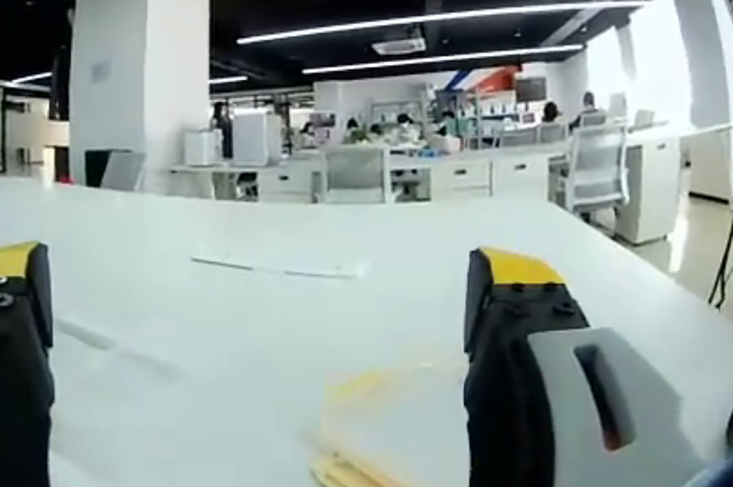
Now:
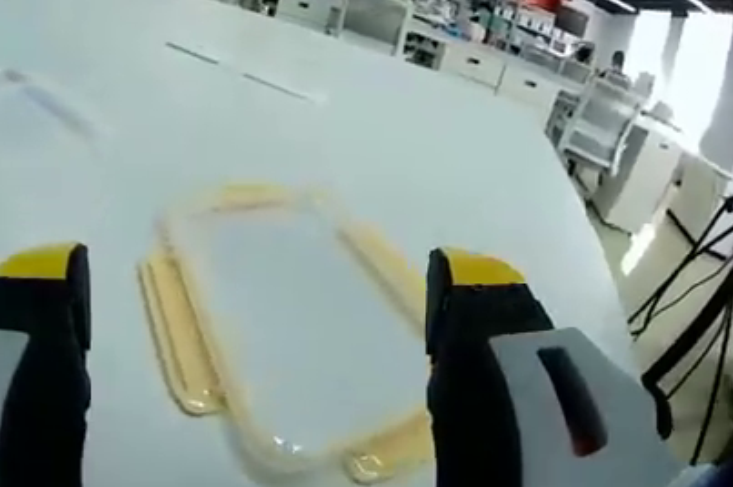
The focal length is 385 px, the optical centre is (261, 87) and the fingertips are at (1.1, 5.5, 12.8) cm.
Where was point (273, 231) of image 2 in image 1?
[408, 403]
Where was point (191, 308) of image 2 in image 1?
out of view
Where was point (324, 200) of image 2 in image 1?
[432, 361]
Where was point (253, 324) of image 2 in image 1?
[446, 476]
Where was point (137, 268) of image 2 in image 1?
[317, 481]
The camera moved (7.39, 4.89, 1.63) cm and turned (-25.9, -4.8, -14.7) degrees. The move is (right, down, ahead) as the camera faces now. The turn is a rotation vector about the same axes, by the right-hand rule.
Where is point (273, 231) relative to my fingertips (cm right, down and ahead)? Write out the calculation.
Match in image 1: (408, 403)
Lens distortion: too large to triangulate
Depth by eye ≈ 27.4 cm
Right of the camera ≈ 0.9 cm
Down from the camera ≈ 10.8 cm
From the fingertips = (right, down, depth) - fingertips = (0.9, 10.8, 27.4) - (1.1, 5.5, 12.8) = (-0.2, 5.3, 14.6) cm
Would closing now pinch that exact spot? no
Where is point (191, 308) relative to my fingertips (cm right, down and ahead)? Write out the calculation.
Match in image 1: out of view, so can't triangulate
Depth by eye ≈ 19.1 cm
Right of the camera ≈ -4.0 cm
Down from the camera ≈ 12.6 cm
From the fingertips = (right, down, depth) - fingertips = (-4.0, 12.6, 19.1) - (1.1, 5.5, 12.8) = (-5.1, 7.1, 6.3) cm
Would closing now pinch that exact spot? no
